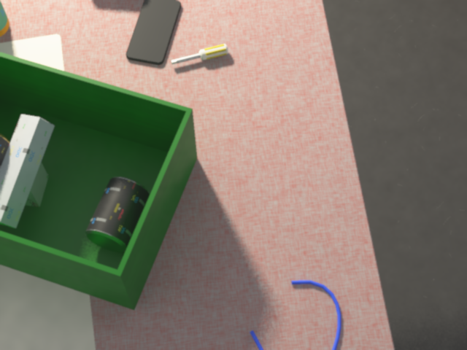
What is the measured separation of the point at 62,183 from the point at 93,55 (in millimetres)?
281

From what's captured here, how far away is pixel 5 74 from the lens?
4.395 ft

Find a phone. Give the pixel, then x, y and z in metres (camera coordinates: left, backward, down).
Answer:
(153, 31), at (0.157, -1.508, -0.281)

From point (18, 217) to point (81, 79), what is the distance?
25.1cm

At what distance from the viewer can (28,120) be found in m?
1.279

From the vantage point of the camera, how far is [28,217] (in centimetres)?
133.6

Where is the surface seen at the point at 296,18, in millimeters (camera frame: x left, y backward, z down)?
(-126, -1531, -312)

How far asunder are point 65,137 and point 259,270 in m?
0.436

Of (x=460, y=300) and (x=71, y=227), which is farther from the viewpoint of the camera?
(x=460, y=300)

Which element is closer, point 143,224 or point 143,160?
point 143,224

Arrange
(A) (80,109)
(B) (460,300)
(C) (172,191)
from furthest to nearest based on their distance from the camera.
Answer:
(B) (460,300), (A) (80,109), (C) (172,191)

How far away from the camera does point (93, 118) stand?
4.506ft

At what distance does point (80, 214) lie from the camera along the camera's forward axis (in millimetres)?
1339

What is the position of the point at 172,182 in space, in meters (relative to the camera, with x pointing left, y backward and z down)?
(0.100, -1.257, 0.013)

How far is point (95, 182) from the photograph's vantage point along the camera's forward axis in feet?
4.481

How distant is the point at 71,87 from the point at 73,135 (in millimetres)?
138

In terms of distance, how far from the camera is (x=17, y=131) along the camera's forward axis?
1.284m

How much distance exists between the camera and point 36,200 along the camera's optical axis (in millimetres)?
1324
